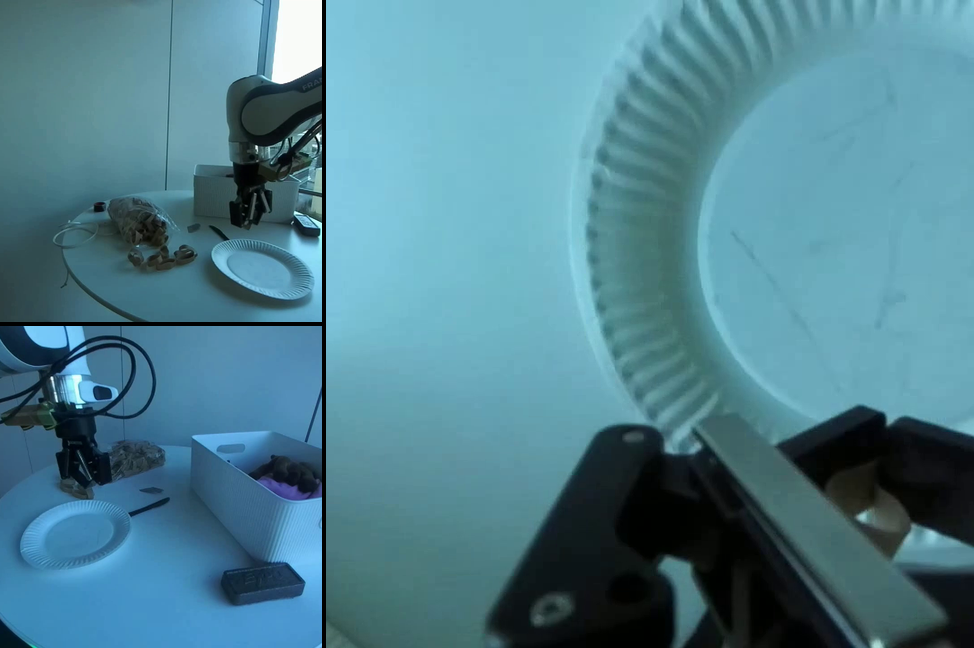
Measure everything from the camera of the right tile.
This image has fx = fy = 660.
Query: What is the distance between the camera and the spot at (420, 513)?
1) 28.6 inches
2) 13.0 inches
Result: 2
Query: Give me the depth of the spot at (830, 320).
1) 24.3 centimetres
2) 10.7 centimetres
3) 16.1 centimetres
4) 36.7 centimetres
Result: 1
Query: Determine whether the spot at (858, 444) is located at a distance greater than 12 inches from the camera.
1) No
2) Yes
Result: 1
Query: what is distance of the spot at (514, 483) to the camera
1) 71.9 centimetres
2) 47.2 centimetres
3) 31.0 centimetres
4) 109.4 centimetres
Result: 3
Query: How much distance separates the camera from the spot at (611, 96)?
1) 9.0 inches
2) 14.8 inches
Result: 1
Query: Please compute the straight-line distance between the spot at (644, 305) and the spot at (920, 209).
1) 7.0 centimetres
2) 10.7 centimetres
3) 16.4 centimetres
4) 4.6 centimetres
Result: 2
